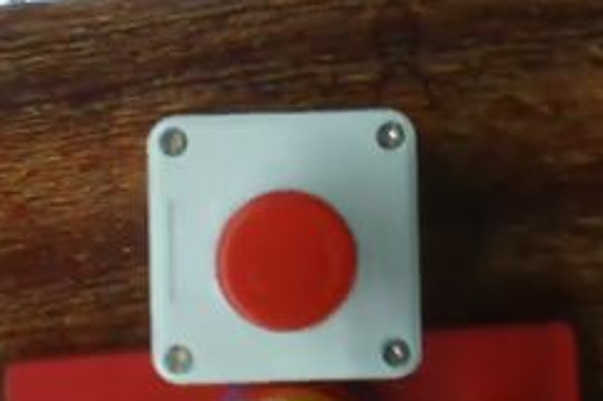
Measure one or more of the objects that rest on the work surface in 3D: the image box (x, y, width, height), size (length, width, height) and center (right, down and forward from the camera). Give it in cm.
- white box with red button: [147, 110, 274, 274], [7.1, 7.0, 9.8], [-0.5, 1.1, 32.0] cm

